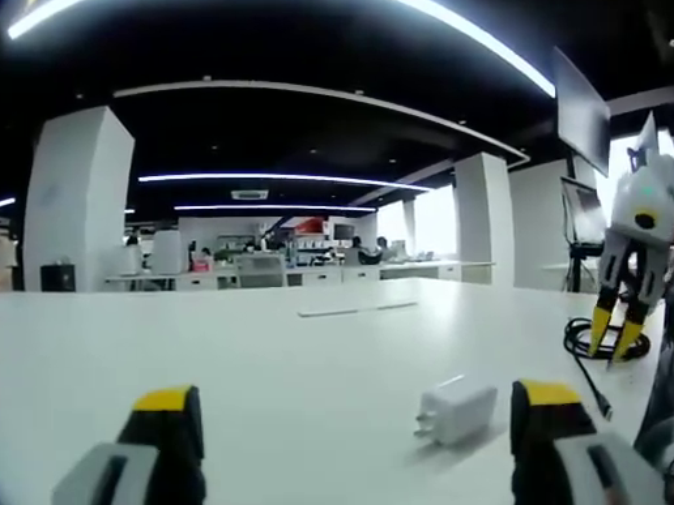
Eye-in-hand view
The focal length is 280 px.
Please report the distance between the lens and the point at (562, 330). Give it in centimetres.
31 centimetres.
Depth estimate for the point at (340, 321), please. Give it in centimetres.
53 centimetres.
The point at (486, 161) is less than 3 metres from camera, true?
No.
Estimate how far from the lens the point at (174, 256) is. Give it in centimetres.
223 centimetres.
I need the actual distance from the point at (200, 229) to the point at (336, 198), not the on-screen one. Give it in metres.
3.12 metres.
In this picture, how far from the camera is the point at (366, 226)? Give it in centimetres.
606 centimetres.
